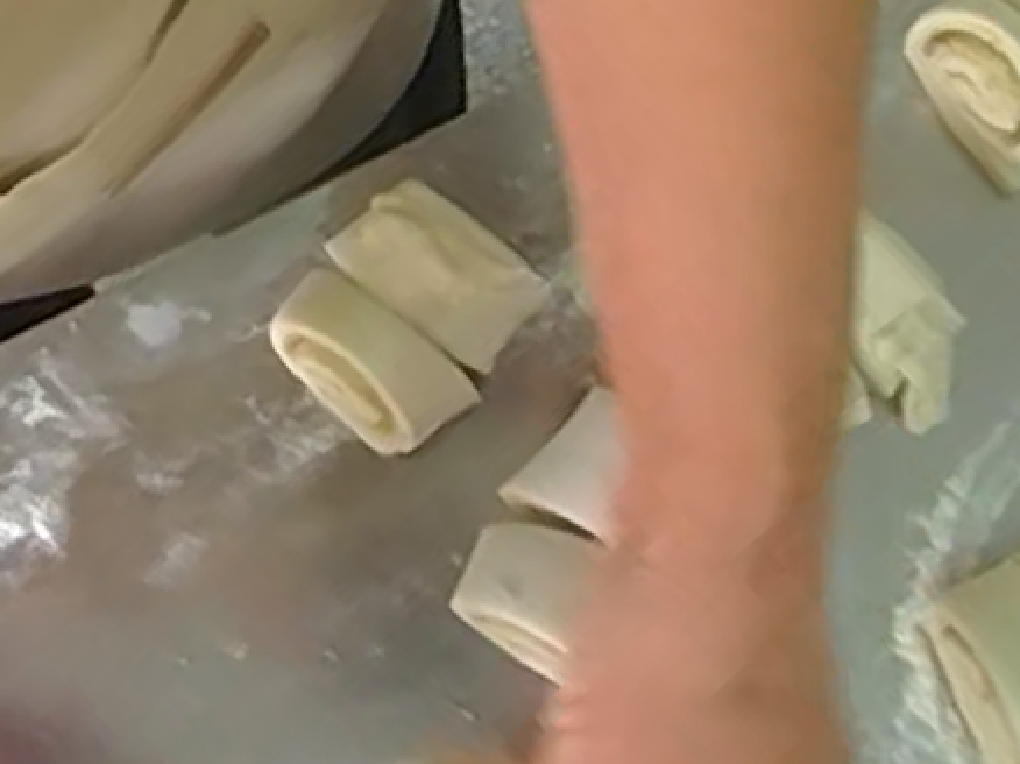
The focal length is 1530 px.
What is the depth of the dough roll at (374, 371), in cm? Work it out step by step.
Endpoints: (287, 297), (441, 429)
True size ≈ 6.6 cm
Apparent size = √((441 - 287)² + (429 - 297)²) = 203 px
Distance from the camera = focal length × true size / apparent size = 1530 × 6.6 / 203 = 49.7 cm
